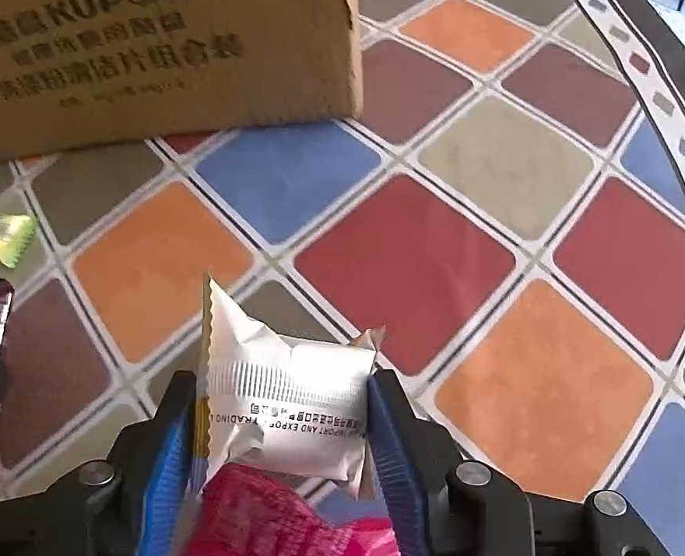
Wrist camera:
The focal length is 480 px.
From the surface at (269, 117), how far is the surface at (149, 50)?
2.6 in

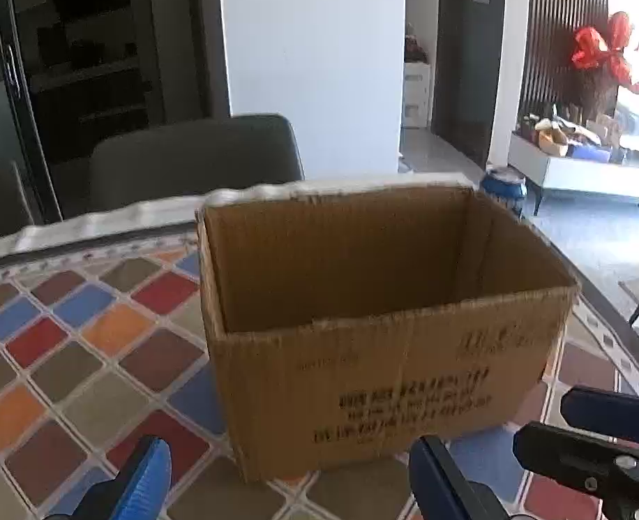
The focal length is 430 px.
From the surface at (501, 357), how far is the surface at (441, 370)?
1.7 in

